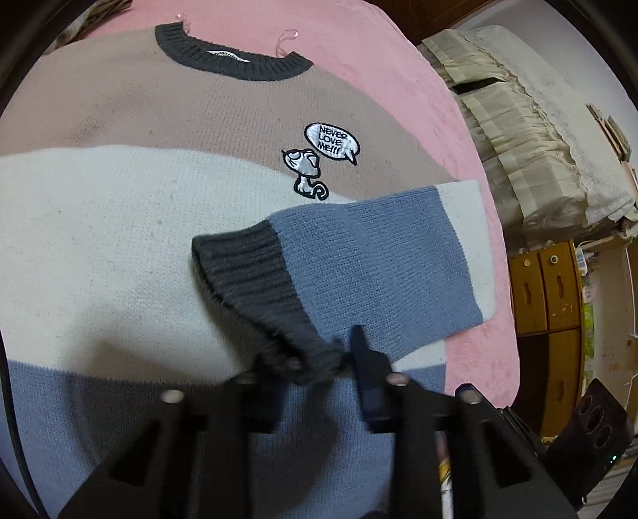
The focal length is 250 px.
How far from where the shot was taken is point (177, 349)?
96 millimetres

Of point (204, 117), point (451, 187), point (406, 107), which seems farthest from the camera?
point (406, 107)

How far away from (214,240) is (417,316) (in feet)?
0.487

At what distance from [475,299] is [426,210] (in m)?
0.099

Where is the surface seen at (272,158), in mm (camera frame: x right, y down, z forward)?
(-30, -74, 148)

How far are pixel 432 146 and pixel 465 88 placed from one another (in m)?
1.160

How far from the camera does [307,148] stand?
165 millimetres

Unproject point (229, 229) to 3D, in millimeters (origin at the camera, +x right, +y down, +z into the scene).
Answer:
(-47, -22, 122)

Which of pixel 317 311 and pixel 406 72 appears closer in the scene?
pixel 317 311

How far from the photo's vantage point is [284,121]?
6.31 inches

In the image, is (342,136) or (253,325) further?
(342,136)

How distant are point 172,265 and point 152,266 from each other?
0.033 ft

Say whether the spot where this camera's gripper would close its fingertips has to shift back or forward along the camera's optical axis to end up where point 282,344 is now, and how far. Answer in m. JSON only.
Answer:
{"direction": "back", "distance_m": 0.032}

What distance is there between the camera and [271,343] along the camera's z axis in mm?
99

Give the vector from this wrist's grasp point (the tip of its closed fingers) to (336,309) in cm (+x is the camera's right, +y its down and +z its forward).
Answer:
(1.1, -1.3, 0.7)

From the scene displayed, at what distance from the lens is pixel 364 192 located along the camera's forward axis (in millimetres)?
182

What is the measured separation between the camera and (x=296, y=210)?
0.451 ft

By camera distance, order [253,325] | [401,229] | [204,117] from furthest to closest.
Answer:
[401,229]
[204,117]
[253,325]

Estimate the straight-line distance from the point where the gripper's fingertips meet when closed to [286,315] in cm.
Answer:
2.4

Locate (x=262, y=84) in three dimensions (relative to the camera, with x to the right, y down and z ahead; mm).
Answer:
(-47, -156, 159)

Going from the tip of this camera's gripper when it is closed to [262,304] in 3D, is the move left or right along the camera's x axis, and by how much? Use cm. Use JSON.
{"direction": "left", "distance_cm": 2.5}

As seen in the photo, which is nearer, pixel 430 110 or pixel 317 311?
pixel 317 311

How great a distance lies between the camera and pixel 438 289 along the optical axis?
0.626 ft

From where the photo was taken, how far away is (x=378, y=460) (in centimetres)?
13.9

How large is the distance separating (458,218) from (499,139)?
3.169 feet

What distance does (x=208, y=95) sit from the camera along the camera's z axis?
0.433ft

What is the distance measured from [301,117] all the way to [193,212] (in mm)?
120
